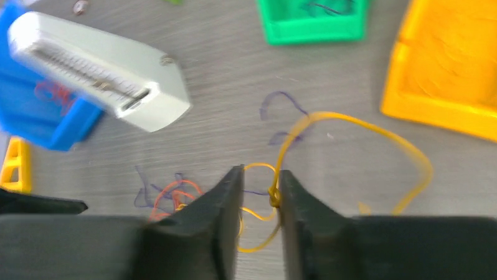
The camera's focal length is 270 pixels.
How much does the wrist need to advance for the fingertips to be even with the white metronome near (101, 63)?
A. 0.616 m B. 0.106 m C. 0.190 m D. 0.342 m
C
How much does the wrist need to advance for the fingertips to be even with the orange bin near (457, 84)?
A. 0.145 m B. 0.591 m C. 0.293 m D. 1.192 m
A
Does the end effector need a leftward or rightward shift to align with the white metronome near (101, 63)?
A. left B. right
A
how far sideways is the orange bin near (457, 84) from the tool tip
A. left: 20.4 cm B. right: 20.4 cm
B
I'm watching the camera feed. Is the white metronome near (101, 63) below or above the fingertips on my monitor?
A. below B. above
B
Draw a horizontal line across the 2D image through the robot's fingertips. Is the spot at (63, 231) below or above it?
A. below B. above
A
